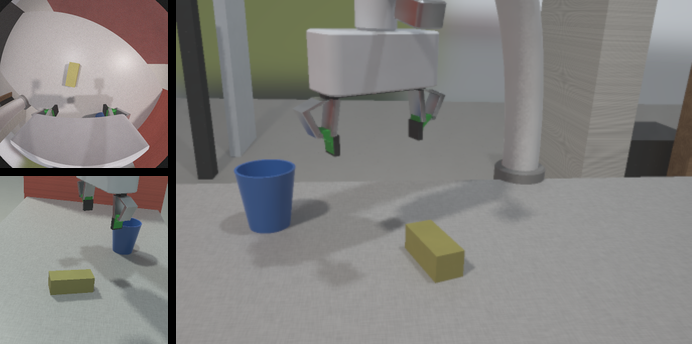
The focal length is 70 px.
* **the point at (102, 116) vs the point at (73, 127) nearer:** point at (73, 127)
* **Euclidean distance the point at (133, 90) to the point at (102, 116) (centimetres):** 19
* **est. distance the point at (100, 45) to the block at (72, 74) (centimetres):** 16
